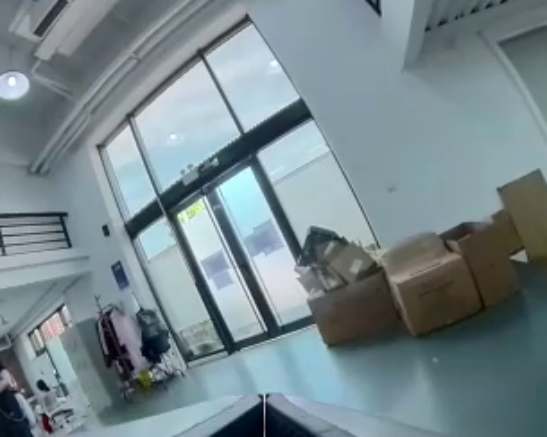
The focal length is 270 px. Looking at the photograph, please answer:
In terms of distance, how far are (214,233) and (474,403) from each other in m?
3.507

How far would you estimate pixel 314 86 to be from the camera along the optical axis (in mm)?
3196

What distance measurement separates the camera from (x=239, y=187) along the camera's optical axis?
12.322 feet

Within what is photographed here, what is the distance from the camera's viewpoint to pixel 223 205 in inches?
150.46

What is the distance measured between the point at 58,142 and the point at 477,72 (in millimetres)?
6344

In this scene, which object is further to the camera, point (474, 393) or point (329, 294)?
point (329, 294)

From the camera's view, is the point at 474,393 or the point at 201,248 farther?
the point at 201,248

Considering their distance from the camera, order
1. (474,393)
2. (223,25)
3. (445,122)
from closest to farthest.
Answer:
(474,393) → (445,122) → (223,25)

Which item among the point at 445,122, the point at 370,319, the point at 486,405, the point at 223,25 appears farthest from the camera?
the point at 223,25

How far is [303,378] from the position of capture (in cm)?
194.9

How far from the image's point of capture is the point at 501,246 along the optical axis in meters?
1.671

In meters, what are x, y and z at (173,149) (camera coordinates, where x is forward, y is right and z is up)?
(4.132, -1.564, 1.118)

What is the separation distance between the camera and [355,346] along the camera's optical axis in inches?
84.93

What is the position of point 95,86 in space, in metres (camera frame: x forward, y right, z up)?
(3.683, -2.728, 2.166)

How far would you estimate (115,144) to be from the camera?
4543 mm

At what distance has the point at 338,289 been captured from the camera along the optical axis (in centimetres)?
245.9

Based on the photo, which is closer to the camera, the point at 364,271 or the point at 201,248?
the point at 364,271

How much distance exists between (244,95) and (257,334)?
3408 millimetres

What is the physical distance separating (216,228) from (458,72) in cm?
363.1

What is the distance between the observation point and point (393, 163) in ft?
9.492

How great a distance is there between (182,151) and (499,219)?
4.226 metres

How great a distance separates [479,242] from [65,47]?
546.3 centimetres

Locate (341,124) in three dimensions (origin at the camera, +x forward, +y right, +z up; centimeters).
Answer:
(308.7, 78.2, 109.7)
